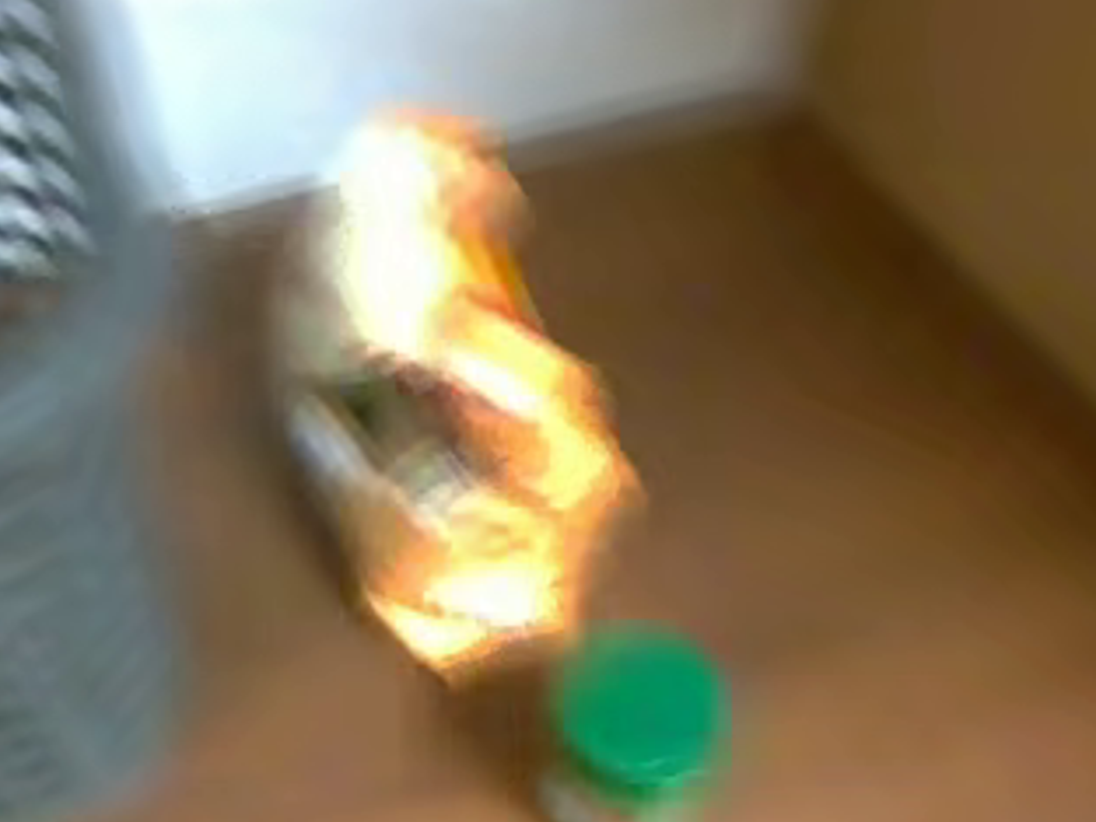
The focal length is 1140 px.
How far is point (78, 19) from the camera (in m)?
0.337
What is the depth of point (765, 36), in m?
0.784
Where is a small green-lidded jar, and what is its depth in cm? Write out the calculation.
Location: (635, 680)
Edge pixels: (553, 729), (724, 747)
Size in the image = √((724 - 553)² + (747 - 729)²) = 172 px
Actual size ≈ 6.4 cm
Depth = focal length · actual size / size in the image = 1140 · 6.4 / 172 = 42.4 cm
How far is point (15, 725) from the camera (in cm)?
38.1
